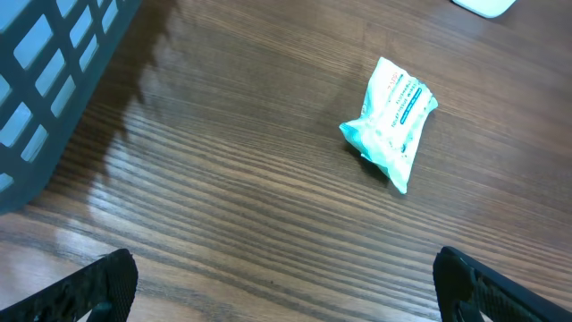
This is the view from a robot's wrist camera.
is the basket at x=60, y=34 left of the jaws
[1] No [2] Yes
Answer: [2]
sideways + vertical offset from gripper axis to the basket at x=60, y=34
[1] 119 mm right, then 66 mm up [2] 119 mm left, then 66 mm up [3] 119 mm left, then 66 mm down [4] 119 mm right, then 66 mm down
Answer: [2]
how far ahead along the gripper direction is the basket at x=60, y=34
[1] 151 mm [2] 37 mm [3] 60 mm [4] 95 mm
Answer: [4]
